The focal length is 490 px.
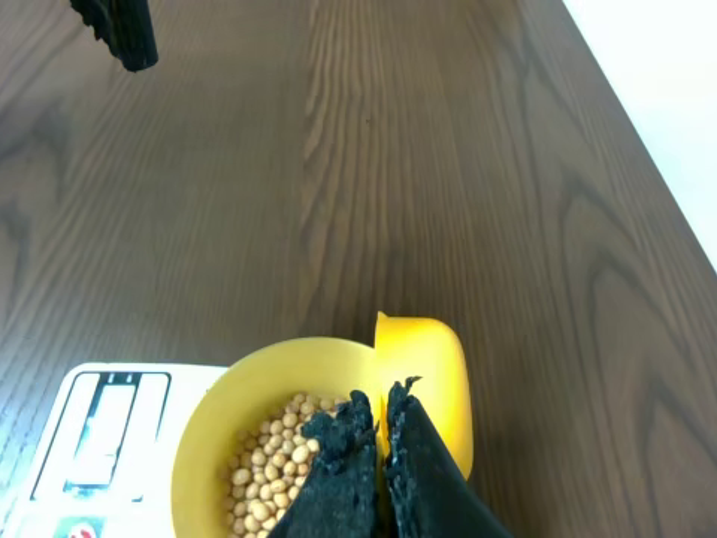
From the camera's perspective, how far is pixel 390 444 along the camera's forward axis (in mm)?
77

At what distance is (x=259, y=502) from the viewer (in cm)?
21.9

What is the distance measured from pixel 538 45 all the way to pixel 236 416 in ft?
1.878

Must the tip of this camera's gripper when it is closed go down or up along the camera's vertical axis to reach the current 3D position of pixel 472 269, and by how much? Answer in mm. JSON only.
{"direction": "up", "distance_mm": 34}

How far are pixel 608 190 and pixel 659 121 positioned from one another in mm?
110

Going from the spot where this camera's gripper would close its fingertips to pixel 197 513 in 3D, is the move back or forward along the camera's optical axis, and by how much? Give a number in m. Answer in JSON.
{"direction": "forward", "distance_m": 0.111}

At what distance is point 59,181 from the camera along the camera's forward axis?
14.74 inches

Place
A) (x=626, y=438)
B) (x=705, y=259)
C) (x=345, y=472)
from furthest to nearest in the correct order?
(x=705, y=259), (x=626, y=438), (x=345, y=472)

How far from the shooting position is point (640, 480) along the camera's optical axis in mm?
295

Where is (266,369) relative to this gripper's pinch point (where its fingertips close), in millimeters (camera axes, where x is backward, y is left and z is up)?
(-137, 45, -14)

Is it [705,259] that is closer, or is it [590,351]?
[590,351]

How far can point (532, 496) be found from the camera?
282 mm

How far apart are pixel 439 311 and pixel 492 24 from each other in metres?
0.441

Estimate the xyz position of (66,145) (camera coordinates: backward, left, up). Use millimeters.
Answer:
(-396, 238, 101)

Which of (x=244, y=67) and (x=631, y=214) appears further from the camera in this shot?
(x=244, y=67)

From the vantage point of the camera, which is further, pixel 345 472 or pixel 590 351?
pixel 590 351

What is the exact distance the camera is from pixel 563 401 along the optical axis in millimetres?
319

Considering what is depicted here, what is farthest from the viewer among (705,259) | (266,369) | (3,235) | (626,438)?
(705,259)

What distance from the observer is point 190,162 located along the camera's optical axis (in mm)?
403

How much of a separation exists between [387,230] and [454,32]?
1.109 ft

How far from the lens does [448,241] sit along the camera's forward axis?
388 mm

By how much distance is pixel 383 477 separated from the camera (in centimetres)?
6.9

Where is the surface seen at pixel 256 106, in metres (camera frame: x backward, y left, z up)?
(-0.455, 0.095, 0.152)

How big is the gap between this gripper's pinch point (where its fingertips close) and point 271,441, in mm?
153

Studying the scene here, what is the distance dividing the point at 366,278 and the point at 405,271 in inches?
1.23

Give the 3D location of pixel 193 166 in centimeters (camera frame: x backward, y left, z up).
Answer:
(-40.0, 13.5, 8.4)

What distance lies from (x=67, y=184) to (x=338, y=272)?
0.220m
